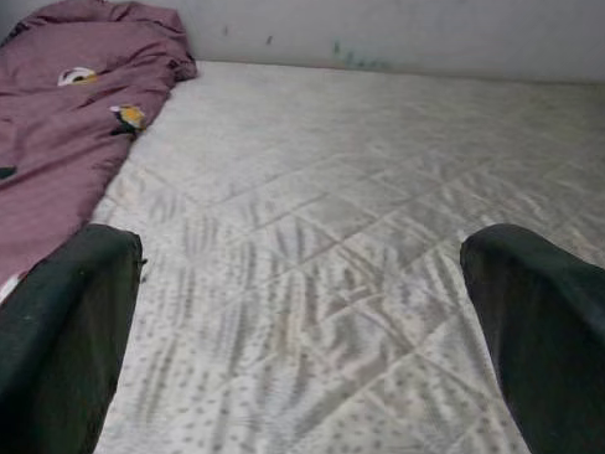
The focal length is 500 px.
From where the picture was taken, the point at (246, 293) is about 62.6 cm away.
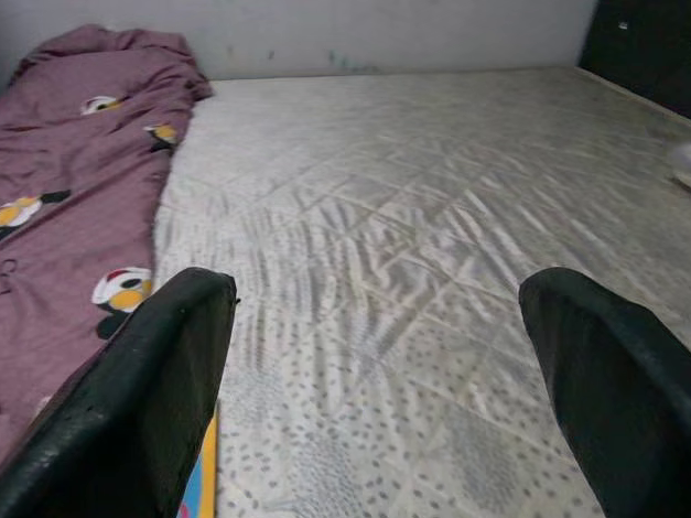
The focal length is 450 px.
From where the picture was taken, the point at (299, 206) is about 77.9 cm away.
